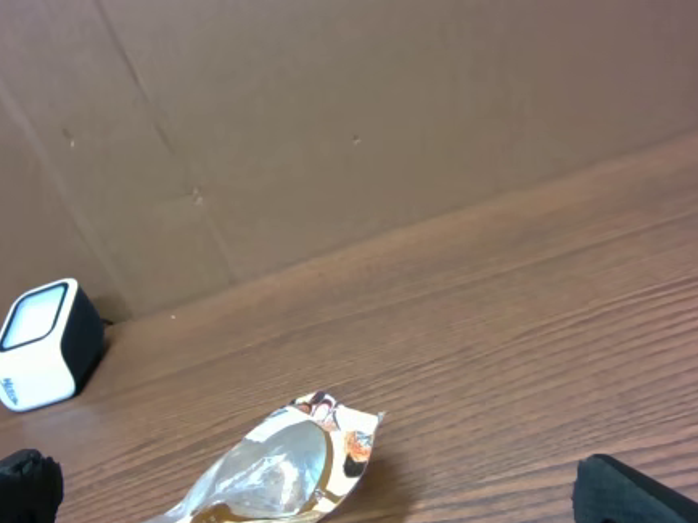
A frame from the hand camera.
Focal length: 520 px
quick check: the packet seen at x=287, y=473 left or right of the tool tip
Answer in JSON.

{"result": "left"}

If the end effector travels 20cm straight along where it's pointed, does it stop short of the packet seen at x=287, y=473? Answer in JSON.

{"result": false}

